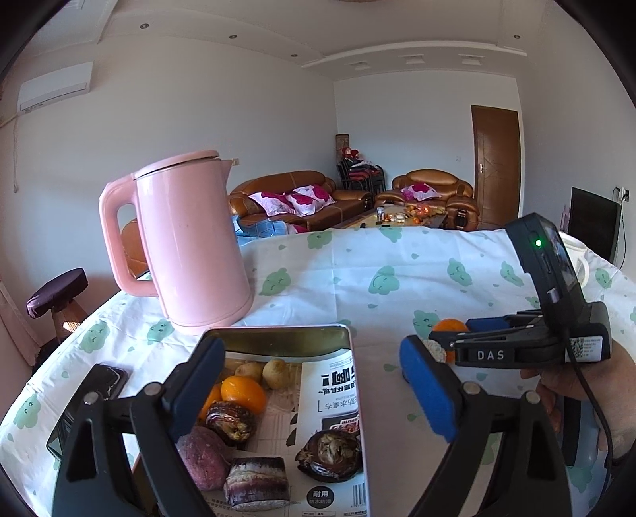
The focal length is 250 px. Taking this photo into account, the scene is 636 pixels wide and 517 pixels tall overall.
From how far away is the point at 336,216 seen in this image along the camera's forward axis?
2.735 m

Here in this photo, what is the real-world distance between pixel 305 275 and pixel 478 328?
273 mm

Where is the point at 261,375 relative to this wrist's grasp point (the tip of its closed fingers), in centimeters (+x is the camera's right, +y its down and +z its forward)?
(-4.7, 6.3, 8.2)

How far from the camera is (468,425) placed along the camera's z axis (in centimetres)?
5.2

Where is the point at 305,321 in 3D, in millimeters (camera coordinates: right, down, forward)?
(-7, 63, 305)

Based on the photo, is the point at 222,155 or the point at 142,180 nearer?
the point at 142,180

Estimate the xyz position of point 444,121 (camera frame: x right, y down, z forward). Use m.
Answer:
(2.246, -2.546, 3.074)

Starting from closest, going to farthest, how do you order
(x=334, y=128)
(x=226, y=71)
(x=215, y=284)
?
1. (x=215, y=284)
2. (x=226, y=71)
3. (x=334, y=128)

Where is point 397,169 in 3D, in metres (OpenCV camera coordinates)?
(1.546, -1.834, 3.888)

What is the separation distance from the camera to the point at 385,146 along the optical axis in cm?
383.2

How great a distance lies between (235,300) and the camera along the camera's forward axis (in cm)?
31.9

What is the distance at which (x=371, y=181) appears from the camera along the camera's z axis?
3751 mm

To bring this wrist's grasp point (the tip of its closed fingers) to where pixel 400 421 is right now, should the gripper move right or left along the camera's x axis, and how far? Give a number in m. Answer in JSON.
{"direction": "right", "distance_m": 0.075}

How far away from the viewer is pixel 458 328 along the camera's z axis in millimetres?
213

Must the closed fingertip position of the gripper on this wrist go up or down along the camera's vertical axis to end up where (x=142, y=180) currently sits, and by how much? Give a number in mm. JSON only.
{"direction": "up", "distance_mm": 143}

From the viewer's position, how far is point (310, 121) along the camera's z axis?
3.538 meters

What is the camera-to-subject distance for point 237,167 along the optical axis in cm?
266.8

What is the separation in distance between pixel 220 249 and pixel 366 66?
4572mm

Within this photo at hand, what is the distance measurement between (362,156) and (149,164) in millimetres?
3630

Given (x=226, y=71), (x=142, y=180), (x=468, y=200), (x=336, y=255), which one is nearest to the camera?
(x=142, y=180)

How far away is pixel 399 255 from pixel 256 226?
1331 mm

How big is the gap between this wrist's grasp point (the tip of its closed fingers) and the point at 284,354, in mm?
133

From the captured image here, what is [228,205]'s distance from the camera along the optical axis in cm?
30.8

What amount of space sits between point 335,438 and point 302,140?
4.004 metres

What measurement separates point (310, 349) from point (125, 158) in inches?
96.07

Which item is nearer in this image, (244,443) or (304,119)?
(244,443)

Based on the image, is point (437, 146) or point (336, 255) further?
point (437, 146)
